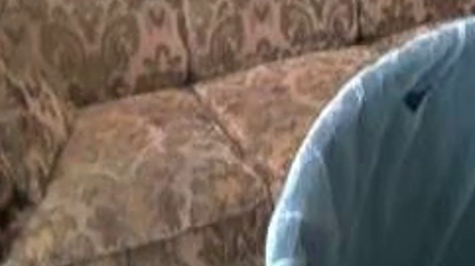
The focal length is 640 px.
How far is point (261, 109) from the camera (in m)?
1.560
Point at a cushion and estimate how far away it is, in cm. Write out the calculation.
Position in the image: (142, 239)
Opposite edges: (2, 262), (255, 172)
Span in pixels = √((255 − 2)² + (262 − 172)²) = 269 px
Real span ≈ 50.8 cm
Depth = focal length × real span ÷ span in pixels = 640 × 50.8 ÷ 269 = 120.9 cm
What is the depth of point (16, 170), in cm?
125.4
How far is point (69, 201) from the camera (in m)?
1.259
